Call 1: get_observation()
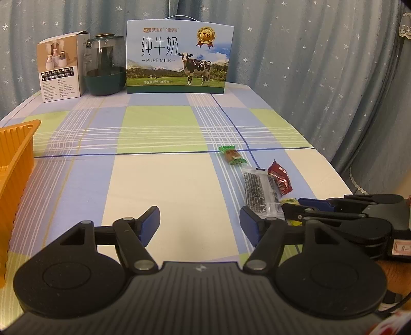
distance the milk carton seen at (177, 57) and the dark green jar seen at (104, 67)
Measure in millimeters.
roughly 192mm
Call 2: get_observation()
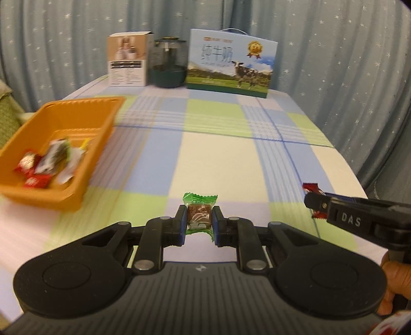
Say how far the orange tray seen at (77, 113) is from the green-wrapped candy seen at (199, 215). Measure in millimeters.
roughly 366mm
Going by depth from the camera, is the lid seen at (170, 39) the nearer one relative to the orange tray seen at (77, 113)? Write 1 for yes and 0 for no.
0
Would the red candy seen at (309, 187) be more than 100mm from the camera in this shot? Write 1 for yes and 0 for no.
1
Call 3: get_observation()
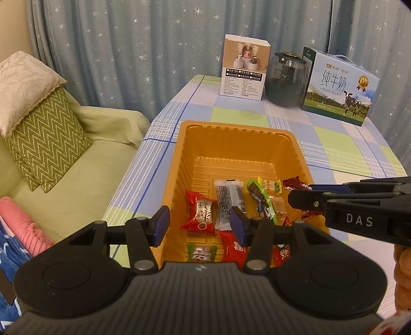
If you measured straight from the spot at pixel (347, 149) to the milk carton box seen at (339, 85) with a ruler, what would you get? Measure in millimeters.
roughly 212mm
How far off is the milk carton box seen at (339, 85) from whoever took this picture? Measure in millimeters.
roughly 449mm
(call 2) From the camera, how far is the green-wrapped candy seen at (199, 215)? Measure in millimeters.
roughly 141mm
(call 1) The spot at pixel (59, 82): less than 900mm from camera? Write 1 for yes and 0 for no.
1
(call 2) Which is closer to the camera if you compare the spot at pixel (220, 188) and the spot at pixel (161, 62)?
the spot at pixel (220, 188)
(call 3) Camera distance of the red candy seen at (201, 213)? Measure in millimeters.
roughly 247mm
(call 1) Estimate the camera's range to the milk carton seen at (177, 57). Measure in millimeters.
roughly 431mm
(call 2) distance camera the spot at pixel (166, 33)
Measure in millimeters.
roughly 685mm
